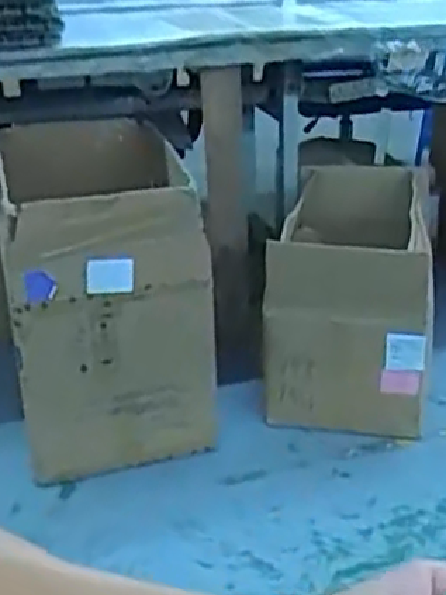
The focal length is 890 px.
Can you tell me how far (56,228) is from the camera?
150.6 cm

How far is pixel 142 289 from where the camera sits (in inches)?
62.07

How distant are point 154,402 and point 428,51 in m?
0.949

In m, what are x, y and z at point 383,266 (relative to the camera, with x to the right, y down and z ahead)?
(0.285, -0.055, 1.564)

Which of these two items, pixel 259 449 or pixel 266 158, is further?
pixel 266 158

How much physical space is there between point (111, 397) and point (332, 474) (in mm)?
441

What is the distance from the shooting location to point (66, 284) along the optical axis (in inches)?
61.10

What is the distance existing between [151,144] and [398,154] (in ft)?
3.199

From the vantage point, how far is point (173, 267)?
5.162ft

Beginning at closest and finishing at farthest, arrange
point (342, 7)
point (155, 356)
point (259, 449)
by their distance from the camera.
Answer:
1. point (155, 356)
2. point (259, 449)
3. point (342, 7)

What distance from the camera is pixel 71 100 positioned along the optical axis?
2270mm

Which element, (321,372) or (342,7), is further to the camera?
(342,7)

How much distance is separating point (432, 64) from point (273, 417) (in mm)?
825

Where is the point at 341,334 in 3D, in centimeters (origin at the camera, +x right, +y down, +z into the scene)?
(22.5, 7.0, 168.1)

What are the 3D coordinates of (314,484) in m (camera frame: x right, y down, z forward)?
(0.176, 0.359, 1.700)

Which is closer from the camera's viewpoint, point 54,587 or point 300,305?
point 54,587

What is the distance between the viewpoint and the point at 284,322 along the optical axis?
5.655 ft

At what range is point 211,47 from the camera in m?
1.765

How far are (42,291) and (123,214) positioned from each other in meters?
0.188

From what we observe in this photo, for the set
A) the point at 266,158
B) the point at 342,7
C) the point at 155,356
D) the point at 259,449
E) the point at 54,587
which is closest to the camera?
the point at 54,587

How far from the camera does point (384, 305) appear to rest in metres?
1.618

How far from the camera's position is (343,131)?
264.9cm

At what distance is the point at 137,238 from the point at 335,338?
16.92 inches
